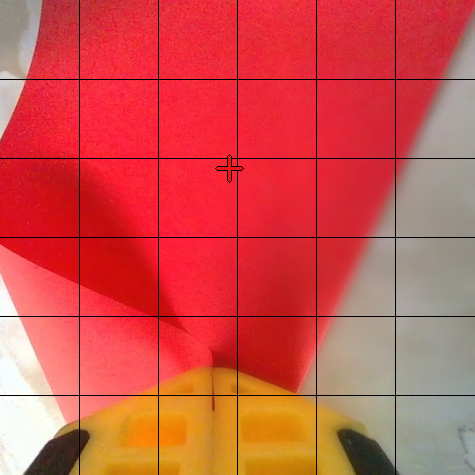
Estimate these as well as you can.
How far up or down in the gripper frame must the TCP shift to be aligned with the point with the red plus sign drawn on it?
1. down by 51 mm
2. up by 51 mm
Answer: 2
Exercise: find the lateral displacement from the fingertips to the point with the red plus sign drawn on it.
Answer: right by 4 mm
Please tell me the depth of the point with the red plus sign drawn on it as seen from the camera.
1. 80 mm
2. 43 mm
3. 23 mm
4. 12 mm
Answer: 1
